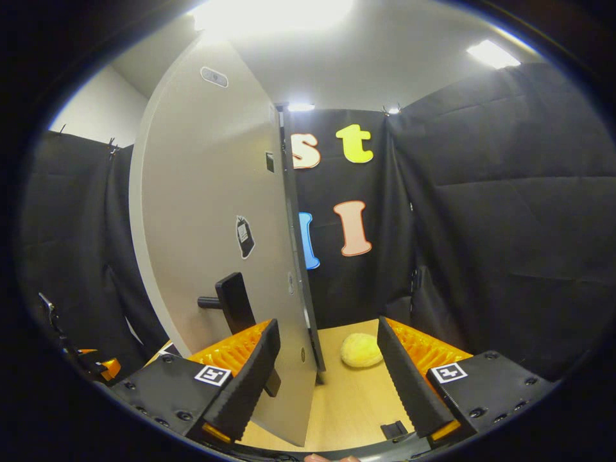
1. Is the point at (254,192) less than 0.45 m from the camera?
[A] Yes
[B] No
[A]
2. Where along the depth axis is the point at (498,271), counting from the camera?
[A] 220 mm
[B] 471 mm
[B]
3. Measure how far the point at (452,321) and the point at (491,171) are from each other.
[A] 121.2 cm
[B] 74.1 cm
[B]
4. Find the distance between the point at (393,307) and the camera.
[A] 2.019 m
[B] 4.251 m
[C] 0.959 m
[C]
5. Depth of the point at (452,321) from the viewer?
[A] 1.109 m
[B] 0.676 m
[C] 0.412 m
[B]
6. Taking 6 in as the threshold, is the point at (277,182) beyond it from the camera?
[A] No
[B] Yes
[B]
